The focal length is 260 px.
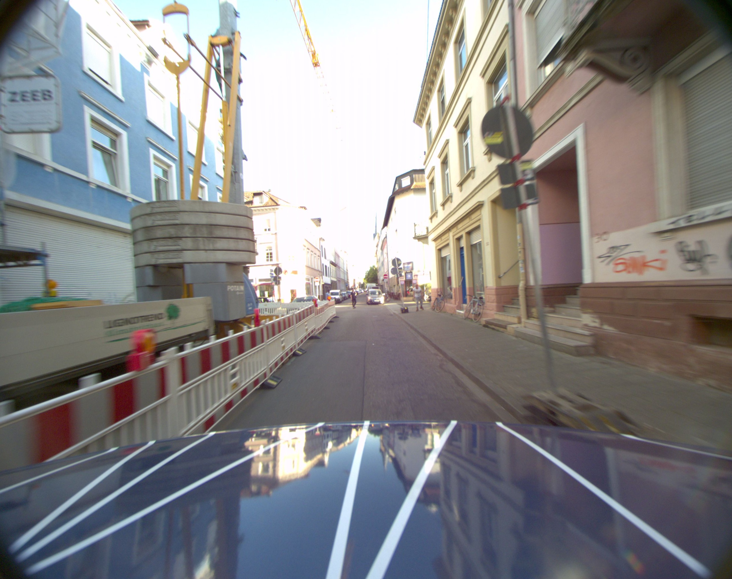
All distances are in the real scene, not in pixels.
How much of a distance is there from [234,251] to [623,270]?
7.49 m

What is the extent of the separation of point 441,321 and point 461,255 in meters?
3.00

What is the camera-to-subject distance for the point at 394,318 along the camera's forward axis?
48.9 feet

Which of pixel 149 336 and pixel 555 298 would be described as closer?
pixel 149 336

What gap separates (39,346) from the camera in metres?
2.10

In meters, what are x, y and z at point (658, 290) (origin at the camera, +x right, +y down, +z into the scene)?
(3.93, -0.03, 3.47)

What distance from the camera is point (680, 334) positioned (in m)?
3.19

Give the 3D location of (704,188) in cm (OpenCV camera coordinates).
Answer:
(403, -123, 307)

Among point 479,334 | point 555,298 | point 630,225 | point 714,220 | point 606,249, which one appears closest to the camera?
point 714,220

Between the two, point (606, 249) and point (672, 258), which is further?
point (606, 249)

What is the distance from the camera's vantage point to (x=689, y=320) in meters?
3.10

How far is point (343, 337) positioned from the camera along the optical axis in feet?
30.3

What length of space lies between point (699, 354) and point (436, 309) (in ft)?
35.4

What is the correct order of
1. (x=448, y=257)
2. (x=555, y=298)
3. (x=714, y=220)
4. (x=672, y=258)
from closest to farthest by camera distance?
(x=714, y=220)
(x=672, y=258)
(x=555, y=298)
(x=448, y=257)

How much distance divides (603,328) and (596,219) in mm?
1817

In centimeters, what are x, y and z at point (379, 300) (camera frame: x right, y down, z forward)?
(120, 78, 2607)

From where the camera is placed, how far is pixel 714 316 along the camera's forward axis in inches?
113

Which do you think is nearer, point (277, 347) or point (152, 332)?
point (152, 332)

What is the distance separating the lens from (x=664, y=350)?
3.37 m

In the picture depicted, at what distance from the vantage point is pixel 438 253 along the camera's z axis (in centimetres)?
1440

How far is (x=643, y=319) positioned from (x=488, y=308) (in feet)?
15.5

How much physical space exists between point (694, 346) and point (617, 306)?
100 cm

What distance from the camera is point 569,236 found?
5.95m
